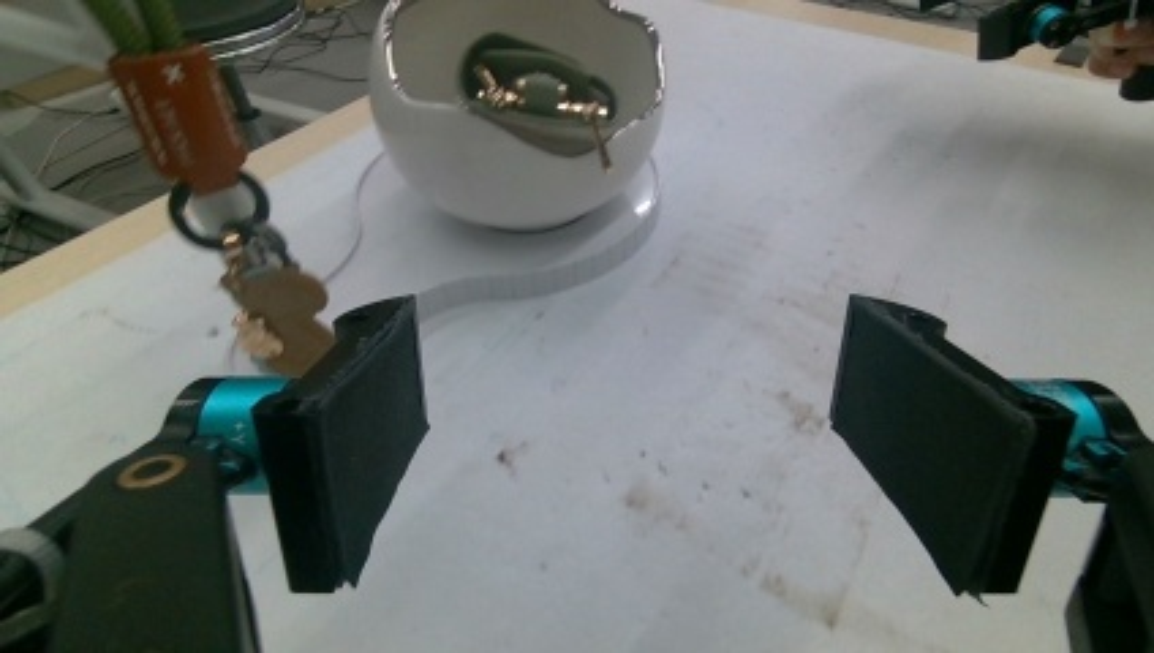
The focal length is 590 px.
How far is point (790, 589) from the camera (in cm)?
18.6
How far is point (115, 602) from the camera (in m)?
0.047
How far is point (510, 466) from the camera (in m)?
0.219
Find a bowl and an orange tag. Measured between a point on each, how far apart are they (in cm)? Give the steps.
Bowl: at (521, 164), depth ≈ 23.5 cm
Orange tag: at (183, 115), depth ≈ 15.0 cm
Offset in the image plane ≈ 7.9 cm
Depth offset = 23.5 - 15.0 = 8.5 cm
Straight-line distance = √(offset in the image plane² + depth offset²) = √(7.9² + 8.5²) = 11.6 cm
